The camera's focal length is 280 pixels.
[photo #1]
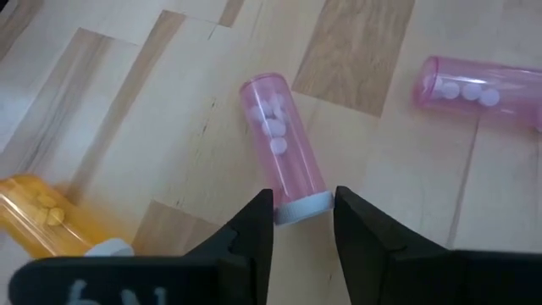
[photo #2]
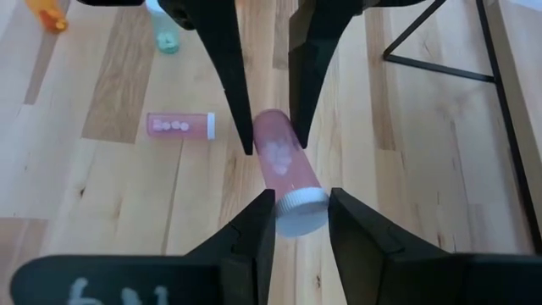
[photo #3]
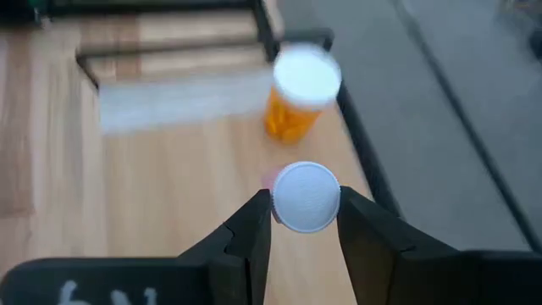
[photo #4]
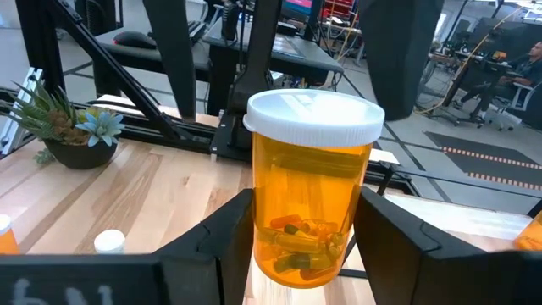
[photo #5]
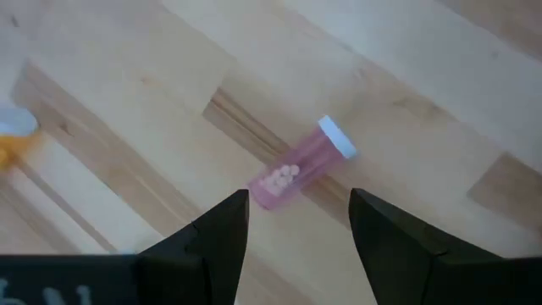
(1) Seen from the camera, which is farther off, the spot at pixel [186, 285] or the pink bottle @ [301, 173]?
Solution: When the spot at pixel [186, 285] and the pink bottle @ [301, 173] are compared by camera distance, the farther is the pink bottle @ [301, 173].
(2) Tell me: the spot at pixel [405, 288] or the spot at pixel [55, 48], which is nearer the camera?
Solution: For the spot at pixel [405, 288] versus the spot at pixel [55, 48], closer to the camera is the spot at pixel [405, 288].
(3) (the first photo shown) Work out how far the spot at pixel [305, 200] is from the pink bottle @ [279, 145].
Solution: Measured in 3D, the distance from the spot at pixel [305, 200] to the pink bottle @ [279, 145] is 2.8 centimetres.
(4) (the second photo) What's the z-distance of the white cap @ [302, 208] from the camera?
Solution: Relative to the camera, the white cap @ [302, 208] sits at a depth of 10.5 centimetres.
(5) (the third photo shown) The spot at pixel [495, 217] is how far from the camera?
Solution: The spot at pixel [495, 217] has a depth from the camera of 137.4 centimetres.
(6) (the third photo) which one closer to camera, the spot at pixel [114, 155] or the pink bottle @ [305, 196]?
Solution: The spot at pixel [114, 155] and the pink bottle @ [305, 196] differ in depth, and the closer of them is the pink bottle @ [305, 196].
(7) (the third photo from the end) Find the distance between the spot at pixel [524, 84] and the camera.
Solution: The depth at the spot at pixel [524, 84] is 181.8 centimetres.
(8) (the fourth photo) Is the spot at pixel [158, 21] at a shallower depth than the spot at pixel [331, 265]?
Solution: Yes.
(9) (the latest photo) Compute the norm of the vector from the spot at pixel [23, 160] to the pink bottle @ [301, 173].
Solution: The estimated distance from the pink bottle @ [301, 173] to the spot at pixel [23, 160] is 23.9 centimetres.
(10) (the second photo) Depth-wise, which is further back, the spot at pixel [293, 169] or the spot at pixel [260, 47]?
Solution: Comparing how far the spot at pixel [293, 169] and the spot at pixel [260, 47] are from the camera, the farther is the spot at pixel [260, 47].
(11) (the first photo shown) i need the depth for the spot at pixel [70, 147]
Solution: The distance between the lens and the spot at pixel [70, 147] is 14.1 centimetres.
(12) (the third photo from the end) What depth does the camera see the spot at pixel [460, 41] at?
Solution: The distance from the camera to the spot at pixel [460, 41] is 185.8 centimetres.
